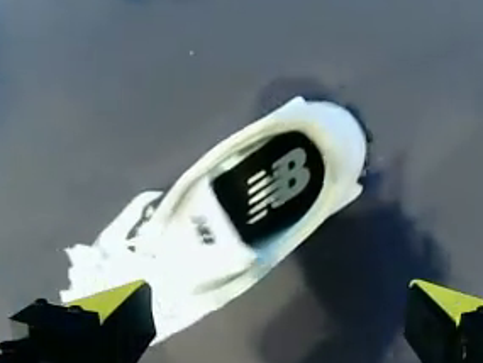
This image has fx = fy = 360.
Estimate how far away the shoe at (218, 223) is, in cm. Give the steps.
Actual size ~ 7.7 cm
Opposite edges: (186, 172), (256, 282)
Size in pixels = sqrt((256 - 186)**2 + (282 - 172)**2) = 130 px
Depth = focal length * actual size / size in pixels = 360 * 7.7 / 130 = 21.3 cm
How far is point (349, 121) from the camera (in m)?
0.202
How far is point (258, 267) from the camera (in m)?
0.201
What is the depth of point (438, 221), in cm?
28.4
